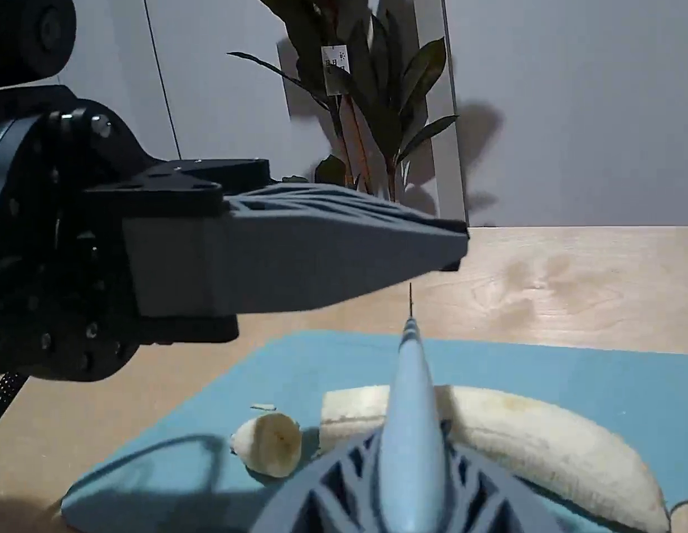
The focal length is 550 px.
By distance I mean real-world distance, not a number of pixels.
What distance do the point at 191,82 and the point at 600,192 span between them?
1635mm

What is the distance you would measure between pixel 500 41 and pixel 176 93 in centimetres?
139.0

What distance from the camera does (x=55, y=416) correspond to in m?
0.327

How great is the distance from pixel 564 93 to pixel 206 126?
1.431 meters

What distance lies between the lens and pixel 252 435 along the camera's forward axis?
8.93 inches

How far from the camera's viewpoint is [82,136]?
0.141 m

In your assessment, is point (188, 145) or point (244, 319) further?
point (188, 145)

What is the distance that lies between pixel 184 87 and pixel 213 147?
0.892 ft

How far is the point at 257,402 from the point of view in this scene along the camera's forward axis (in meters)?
0.295

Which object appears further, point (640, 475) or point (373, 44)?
point (373, 44)

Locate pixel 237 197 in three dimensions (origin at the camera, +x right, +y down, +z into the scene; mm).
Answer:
(-29, -19, 149)

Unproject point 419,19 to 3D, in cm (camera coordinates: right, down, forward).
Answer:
(20.0, -68.7, 148.1)

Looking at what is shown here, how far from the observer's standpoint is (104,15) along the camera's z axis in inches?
83.83

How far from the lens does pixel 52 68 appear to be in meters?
0.145

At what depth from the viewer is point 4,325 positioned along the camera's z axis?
4.49 inches

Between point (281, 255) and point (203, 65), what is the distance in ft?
7.408

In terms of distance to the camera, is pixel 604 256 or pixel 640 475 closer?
pixel 640 475

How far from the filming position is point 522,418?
7.41 inches

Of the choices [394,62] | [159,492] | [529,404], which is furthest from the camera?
[394,62]

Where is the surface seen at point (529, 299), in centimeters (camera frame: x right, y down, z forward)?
(12.4, 2.2, 35.6)

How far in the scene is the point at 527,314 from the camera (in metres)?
0.334

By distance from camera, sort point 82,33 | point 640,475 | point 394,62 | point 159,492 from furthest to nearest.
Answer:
point 82,33 → point 394,62 → point 159,492 → point 640,475

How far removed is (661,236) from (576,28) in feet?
4.002
